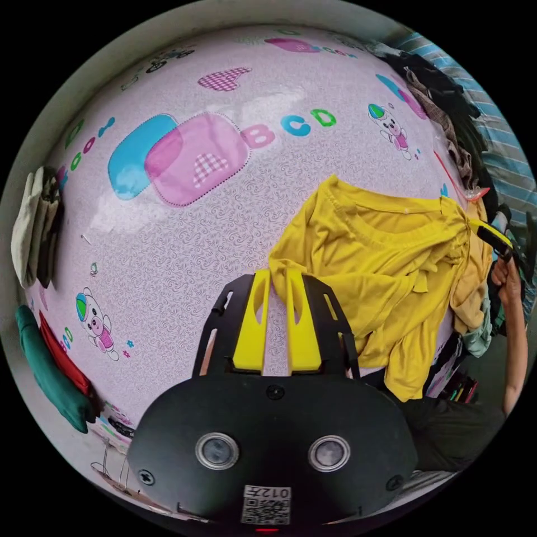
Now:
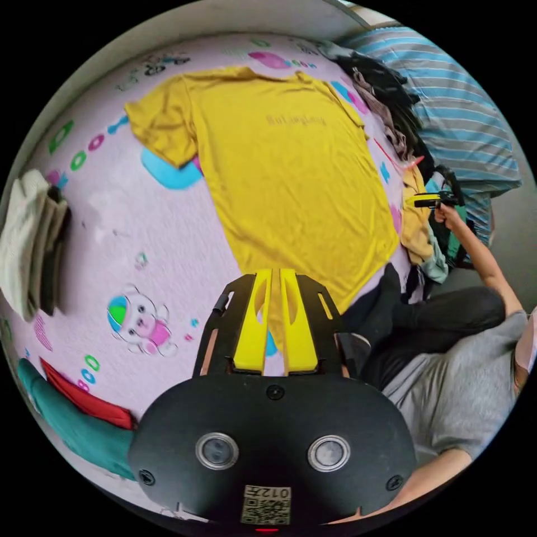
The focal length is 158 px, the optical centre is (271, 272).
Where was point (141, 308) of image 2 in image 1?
[94, 311]
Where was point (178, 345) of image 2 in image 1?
[119, 355]
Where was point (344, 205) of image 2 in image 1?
[372, 240]
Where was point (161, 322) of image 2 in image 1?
[106, 329]
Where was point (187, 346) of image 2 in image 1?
[126, 359]
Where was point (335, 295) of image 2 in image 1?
hidden
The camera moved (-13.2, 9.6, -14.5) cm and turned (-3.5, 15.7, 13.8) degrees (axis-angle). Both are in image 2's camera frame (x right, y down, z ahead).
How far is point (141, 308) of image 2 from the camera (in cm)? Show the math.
In image 1: (94, 311)
Lens distortion: too large to triangulate
Depth ≈ 24.3 cm
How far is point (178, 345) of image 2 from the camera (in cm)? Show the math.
In image 1: (119, 355)
Lens distortion: too large to triangulate
Depth ≈ 28.3 cm
